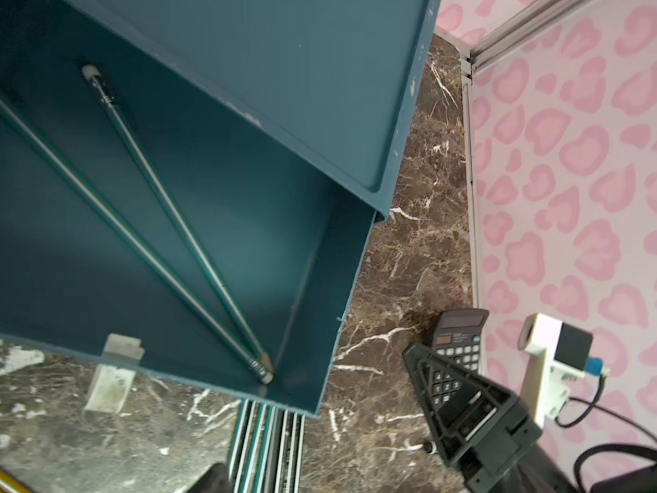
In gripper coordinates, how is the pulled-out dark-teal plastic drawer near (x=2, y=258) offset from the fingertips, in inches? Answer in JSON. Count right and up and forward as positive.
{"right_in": -6.6, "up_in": 1.0, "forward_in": 3.4}
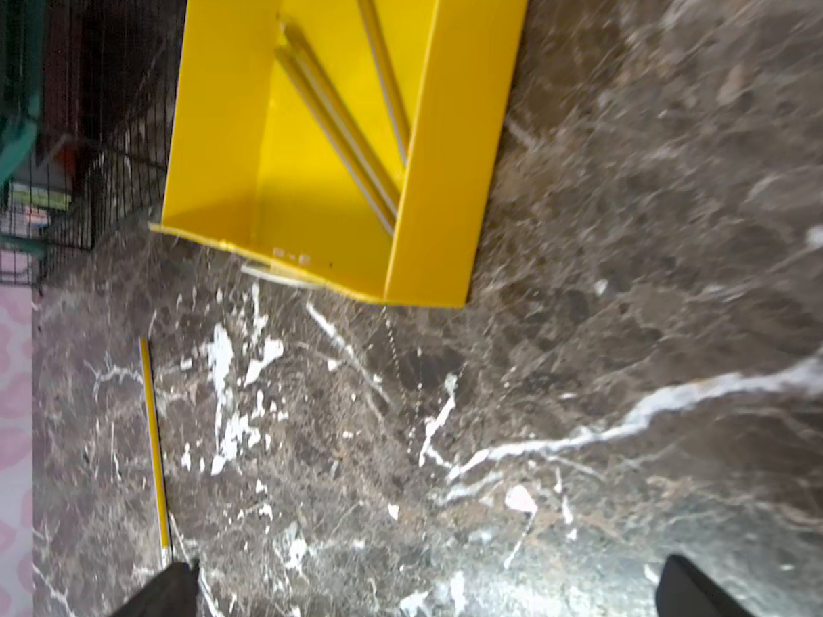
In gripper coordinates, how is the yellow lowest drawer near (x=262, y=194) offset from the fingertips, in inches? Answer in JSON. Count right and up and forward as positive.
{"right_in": -4.2, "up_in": 1.0, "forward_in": 9.8}
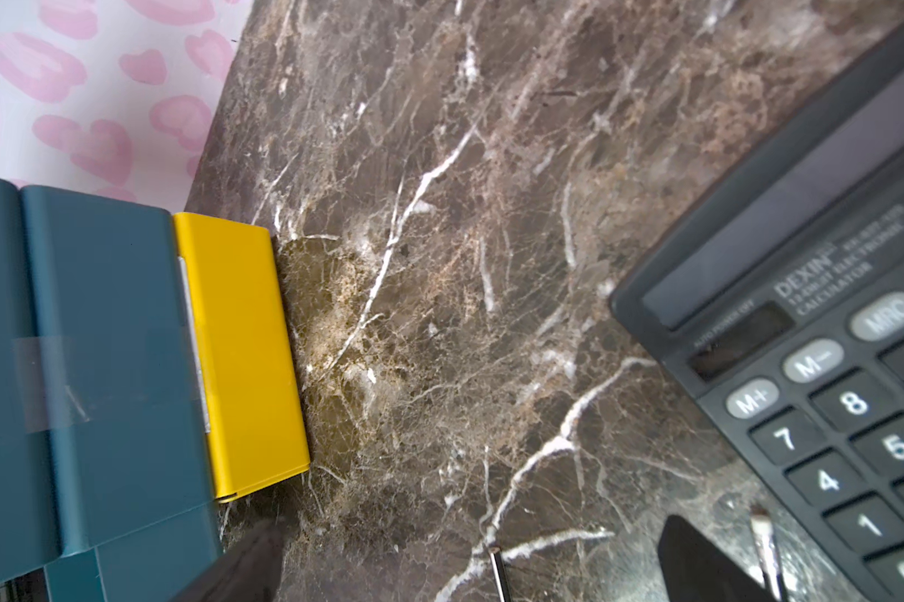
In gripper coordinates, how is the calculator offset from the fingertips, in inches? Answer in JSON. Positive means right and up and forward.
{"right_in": 4.6, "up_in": 1.6, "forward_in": 2.2}
